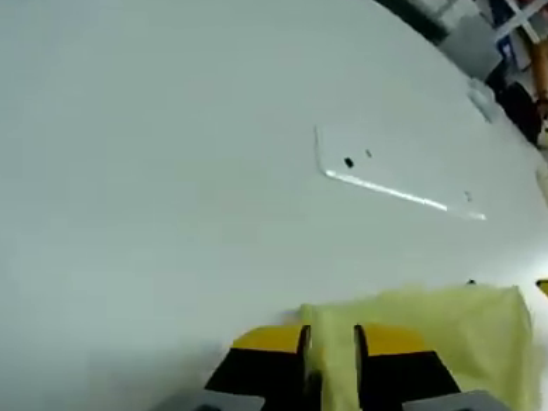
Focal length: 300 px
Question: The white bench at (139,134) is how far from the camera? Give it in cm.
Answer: 17.6 centimetres

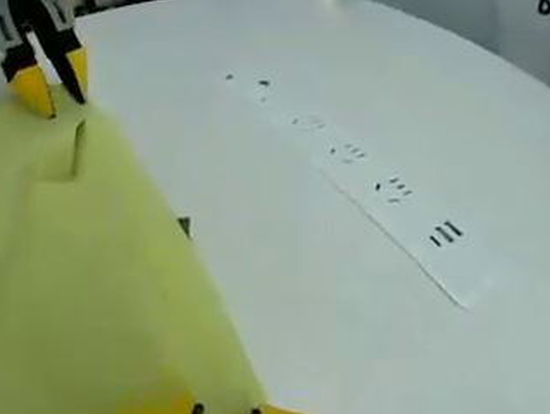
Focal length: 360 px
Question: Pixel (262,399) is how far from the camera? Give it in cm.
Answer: 11.6 centimetres

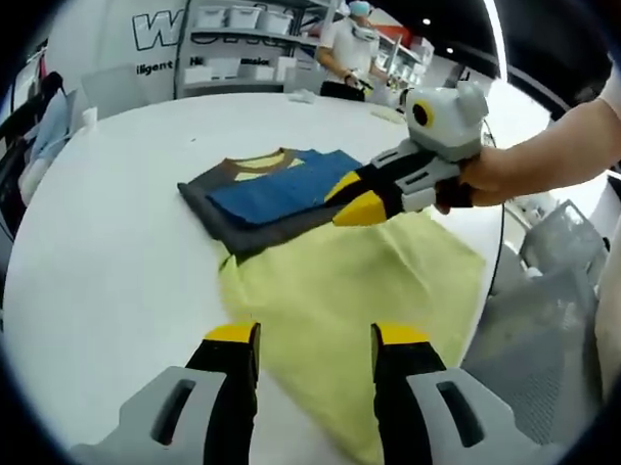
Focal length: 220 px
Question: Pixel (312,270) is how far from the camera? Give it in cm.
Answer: 22.1 centimetres

